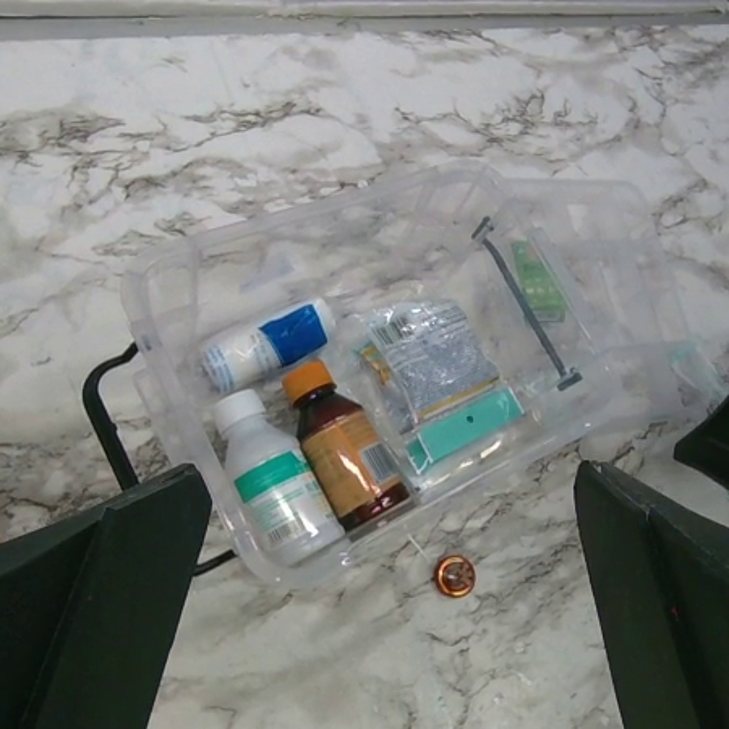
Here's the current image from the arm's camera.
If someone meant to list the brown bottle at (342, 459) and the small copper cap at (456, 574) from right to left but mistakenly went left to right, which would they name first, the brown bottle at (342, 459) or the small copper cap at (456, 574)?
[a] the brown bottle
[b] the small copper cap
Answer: a
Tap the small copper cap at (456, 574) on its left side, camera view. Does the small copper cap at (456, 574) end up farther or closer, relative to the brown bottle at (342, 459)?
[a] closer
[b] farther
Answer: b
